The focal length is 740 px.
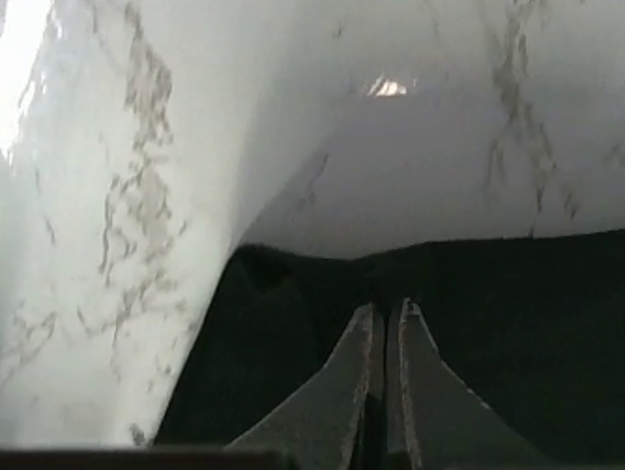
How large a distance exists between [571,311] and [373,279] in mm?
65

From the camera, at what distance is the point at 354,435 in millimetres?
84

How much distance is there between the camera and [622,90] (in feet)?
0.658

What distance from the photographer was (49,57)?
0.179 meters

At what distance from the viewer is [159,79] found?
0.185 metres

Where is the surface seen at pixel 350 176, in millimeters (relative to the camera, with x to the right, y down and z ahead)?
(11, -16, 203)

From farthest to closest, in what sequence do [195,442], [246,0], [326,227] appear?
[195,442] → [326,227] → [246,0]

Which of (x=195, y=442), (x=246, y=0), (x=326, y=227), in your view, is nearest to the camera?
(x=246, y=0)

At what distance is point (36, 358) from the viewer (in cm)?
21.8

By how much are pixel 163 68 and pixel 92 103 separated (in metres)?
0.020

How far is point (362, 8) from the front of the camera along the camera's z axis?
0.182 m

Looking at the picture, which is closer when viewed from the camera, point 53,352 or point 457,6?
point 457,6

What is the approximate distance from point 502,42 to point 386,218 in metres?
0.058

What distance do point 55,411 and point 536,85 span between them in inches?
6.69

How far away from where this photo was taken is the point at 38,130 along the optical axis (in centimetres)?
18.7

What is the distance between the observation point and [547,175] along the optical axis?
0.691 feet

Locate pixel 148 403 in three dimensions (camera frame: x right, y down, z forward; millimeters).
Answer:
(-50, 52, 231)

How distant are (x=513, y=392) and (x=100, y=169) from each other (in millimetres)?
141

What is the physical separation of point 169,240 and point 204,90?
0.143ft

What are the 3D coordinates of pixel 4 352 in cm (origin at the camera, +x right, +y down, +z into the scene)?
(-8.6, 3.3, 21.6)

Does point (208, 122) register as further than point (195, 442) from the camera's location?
No

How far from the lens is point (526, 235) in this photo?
8.66 inches

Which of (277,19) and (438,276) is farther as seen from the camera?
(438,276)
